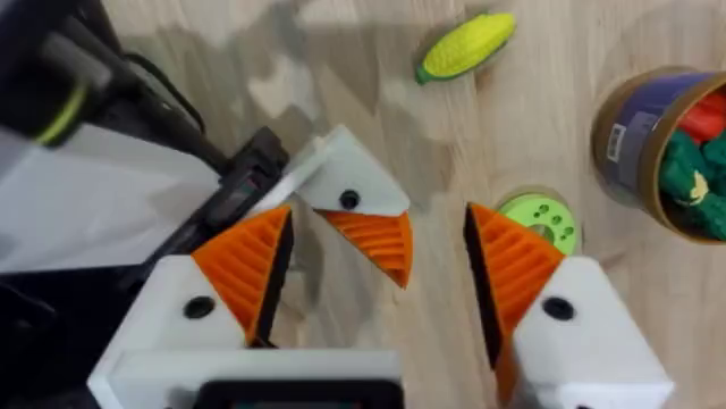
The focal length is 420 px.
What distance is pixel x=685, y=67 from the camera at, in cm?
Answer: I'd estimate 38.7 cm.
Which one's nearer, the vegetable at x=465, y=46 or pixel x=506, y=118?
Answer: The vegetable at x=465, y=46 sits closer.
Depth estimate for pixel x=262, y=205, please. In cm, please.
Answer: Pixel x=262, y=205 sits about 19.2 cm away.
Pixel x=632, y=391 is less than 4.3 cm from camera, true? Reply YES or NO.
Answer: NO
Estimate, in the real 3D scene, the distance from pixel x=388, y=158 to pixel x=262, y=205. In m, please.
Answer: It's about 0.216 m.
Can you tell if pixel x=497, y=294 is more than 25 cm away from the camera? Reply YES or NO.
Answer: NO
